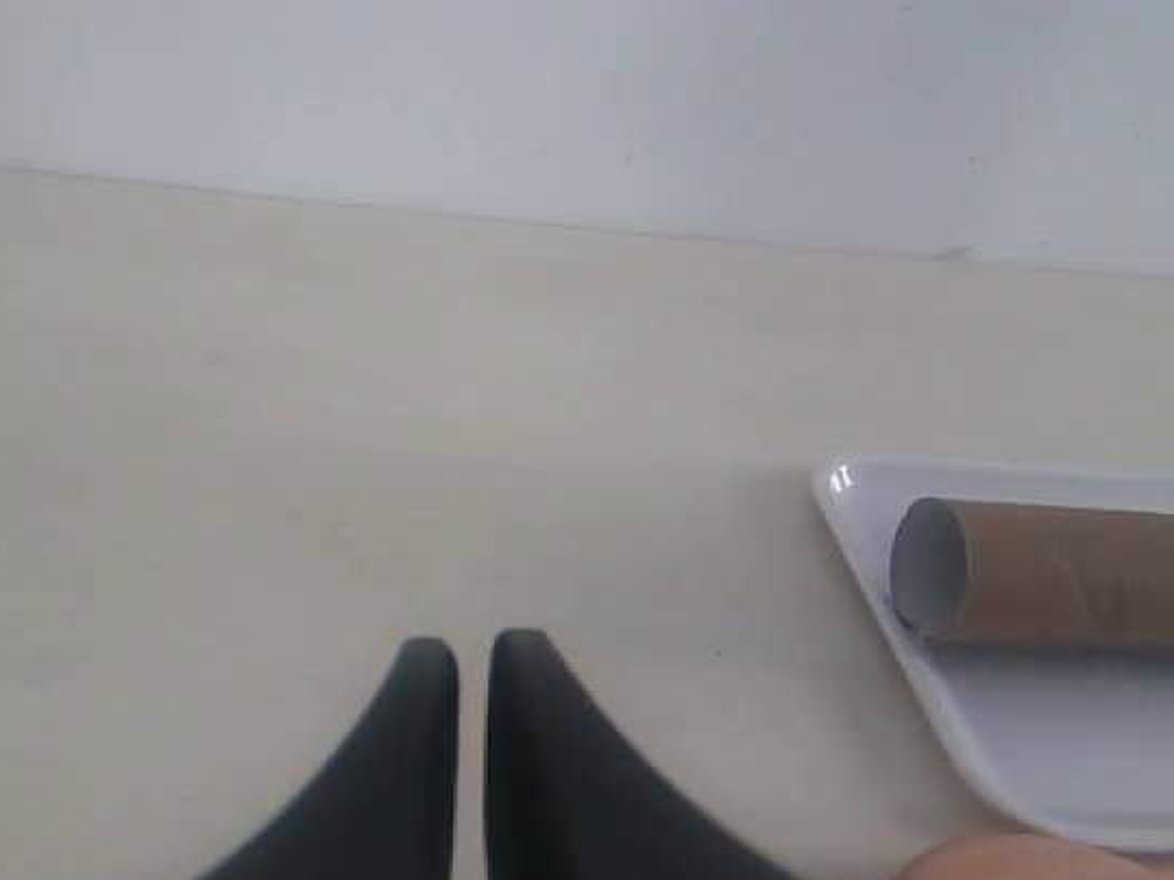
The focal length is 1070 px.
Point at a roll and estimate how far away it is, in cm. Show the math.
Location: (983, 571)
Opposite edges: (1029, 645), (1036, 505)
Size in the image = √((1036 − 1029)² + (645 − 505)²) = 140 px
Physical size ≈ 4.7 cm
Distance from the camera = focal length × physical size ÷ size in the image = 1070 × 4.7 ÷ 140 = 35.9 cm
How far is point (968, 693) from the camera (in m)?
0.37
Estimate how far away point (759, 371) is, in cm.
54.2
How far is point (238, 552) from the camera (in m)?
0.39
